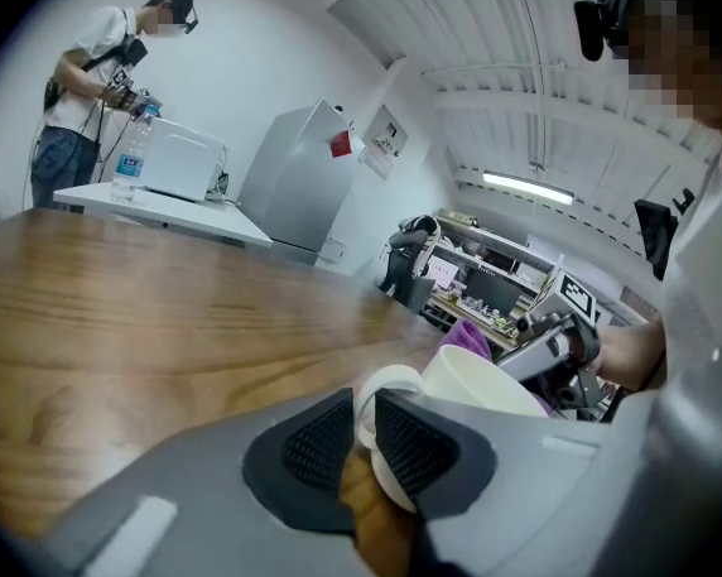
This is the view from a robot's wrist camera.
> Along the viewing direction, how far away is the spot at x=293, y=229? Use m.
1.17 m.
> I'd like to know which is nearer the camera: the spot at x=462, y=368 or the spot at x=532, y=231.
The spot at x=462, y=368.
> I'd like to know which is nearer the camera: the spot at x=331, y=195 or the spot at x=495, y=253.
The spot at x=331, y=195.
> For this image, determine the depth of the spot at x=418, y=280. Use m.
1.35 m.
